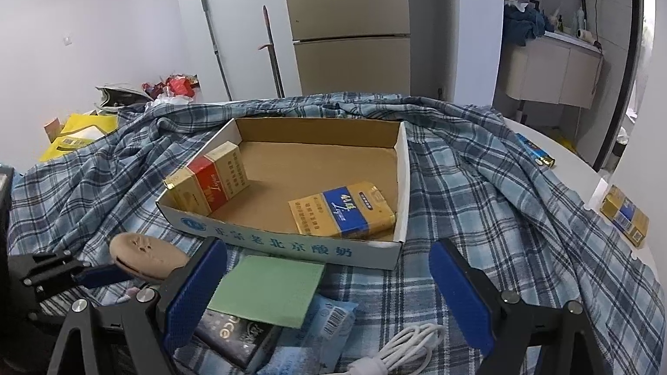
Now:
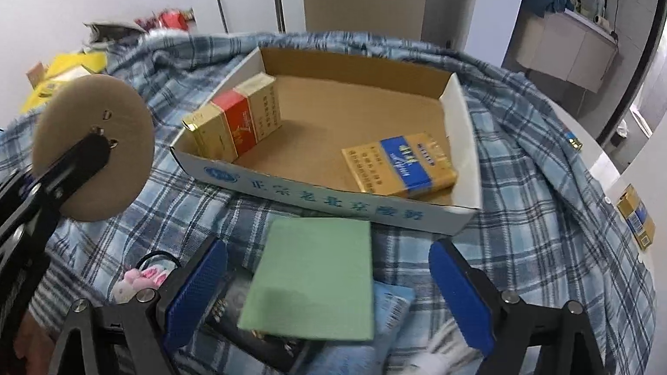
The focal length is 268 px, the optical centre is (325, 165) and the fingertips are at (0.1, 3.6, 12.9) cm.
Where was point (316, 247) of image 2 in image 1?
[262, 277]
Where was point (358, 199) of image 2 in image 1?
[295, 240]
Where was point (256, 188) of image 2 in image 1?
[220, 234]
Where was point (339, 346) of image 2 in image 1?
[286, 346]
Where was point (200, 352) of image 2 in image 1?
[181, 355]
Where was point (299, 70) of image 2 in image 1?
[268, 136]
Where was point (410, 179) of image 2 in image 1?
[346, 223]
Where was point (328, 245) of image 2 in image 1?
[272, 275]
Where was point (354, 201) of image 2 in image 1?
[292, 242]
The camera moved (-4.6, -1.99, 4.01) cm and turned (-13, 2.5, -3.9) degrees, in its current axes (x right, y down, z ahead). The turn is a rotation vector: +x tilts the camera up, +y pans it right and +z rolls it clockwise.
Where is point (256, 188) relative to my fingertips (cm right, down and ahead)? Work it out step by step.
In image 1: (220, 234)
Lens distortion: too large to triangulate
Depth ≈ 19.8 cm
Right of the camera = (x − centre x) × depth / focal length = (256 − 325) × 19.8 / 268 = -5.1 cm
Down from the camera = (y − centre y) × depth / focal length = (188 − 165) × 19.8 / 268 = 1.7 cm
Offset = (right, down, depth) − fingertips = (-5.1, 1.7, 19.8) − (0.1, 3.6, 12.9) = (-5.2, -1.9, 6.9) cm
Is that point where the fingertips would close? no
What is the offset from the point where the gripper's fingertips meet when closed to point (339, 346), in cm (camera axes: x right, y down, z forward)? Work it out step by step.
In image 1: (286, 346)
Lens distortion: large, but it has little effect on this depth
Without the rotation = (286, 346) rotated by (13, -2.5, 3.9) degrees = (270, 266)
Parallax in y = 266 − 346 = -80 px
Pixels from centre = 266 − 165 = 101 px
Depth = (focal length × move down − pixels from centre × move ahead) / parallax = (268 × (-1.99) − 101 × 4.01) / (-80) = (-533.32 − 405.01) / (-80) = -938.33 / (-80) = 11.7 cm
Right of the camera ≈ 0.8 cm
Down from the camera ≈ 9.5 cm
Offset = (right, down, depth) − fingertips = (0.8, 9.5, 11.7) − (0.1, 3.6, 12.9) = (0.7, 5.9, -1.2) cm
Is that point where the fingertips would close? no
